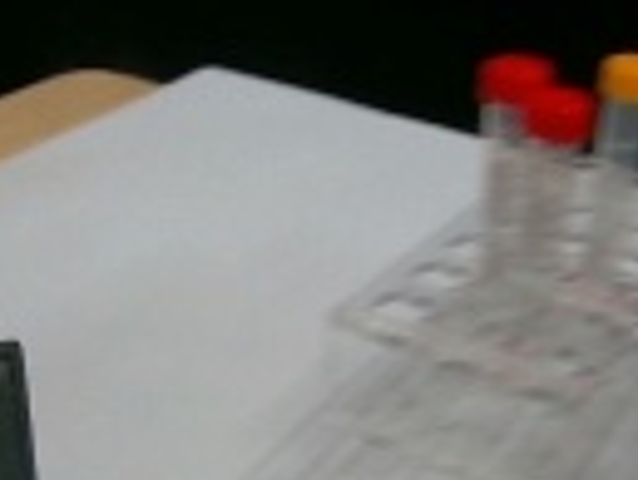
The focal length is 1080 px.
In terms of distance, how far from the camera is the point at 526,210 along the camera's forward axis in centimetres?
33.7

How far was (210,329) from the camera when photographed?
17.33 inches

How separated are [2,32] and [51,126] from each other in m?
1.001

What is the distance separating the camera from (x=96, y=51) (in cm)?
163.3

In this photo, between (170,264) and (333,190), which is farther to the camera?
(333,190)

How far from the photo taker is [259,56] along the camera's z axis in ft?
4.610

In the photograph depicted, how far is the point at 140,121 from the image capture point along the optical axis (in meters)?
0.624

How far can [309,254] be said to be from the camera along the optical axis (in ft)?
1.626

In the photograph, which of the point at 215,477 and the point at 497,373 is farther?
the point at 215,477

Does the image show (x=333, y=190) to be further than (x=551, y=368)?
Yes

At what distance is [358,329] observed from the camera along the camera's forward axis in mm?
315

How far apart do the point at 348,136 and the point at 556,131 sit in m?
0.305

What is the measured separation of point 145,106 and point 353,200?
160 mm

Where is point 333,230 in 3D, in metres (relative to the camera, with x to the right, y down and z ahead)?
(0.009, -0.004, 0.519)

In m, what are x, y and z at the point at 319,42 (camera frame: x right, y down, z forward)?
(0.005, -0.232, 1.318)

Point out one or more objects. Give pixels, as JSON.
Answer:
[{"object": "clear rack", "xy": [497, 398]}]

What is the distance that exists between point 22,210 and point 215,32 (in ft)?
3.133

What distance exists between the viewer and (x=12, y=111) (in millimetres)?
680
